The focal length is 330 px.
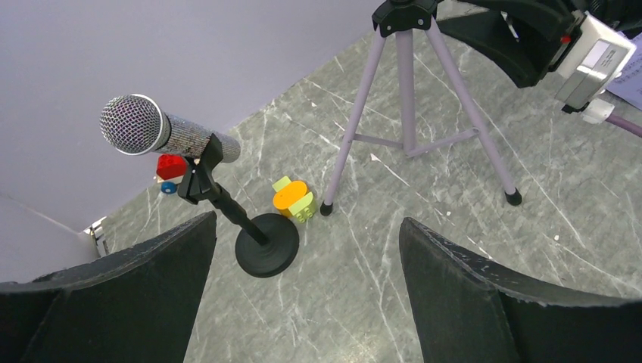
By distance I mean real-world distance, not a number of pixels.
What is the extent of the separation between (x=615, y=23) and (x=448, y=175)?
27.5cm

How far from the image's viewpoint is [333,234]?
0.53 m

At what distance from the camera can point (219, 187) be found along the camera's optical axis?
40.4 centimetres

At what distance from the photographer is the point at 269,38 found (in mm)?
652

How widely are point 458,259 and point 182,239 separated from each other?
8.9cm

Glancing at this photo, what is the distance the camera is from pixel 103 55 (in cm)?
51.9

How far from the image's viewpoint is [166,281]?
0.10 meters

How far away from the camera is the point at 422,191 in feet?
1.74

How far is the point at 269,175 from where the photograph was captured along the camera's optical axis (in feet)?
2.06

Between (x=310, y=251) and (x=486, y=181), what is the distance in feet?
0.99

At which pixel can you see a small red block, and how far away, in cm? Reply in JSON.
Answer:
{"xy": [171, 165], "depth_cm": 62.1}

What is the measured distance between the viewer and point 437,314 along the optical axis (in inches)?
4.01

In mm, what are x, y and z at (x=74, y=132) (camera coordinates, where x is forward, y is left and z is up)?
(563, 428, 89)

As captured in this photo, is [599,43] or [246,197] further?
[246,197]

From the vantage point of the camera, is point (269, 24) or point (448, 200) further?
point (269, 24)

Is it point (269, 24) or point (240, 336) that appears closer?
point (240, 336)

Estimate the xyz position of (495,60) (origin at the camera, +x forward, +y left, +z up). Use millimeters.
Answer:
(350, -190, 133)

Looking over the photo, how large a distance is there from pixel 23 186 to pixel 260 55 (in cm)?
49.0
